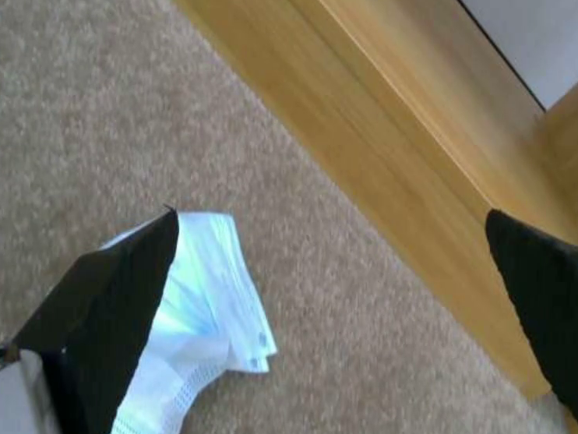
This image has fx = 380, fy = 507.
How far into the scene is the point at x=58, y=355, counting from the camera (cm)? 7.0 cm
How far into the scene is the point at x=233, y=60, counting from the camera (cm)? 35.2 cm
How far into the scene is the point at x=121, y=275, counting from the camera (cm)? 8.9 cm
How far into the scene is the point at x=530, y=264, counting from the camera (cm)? 9.9 cm
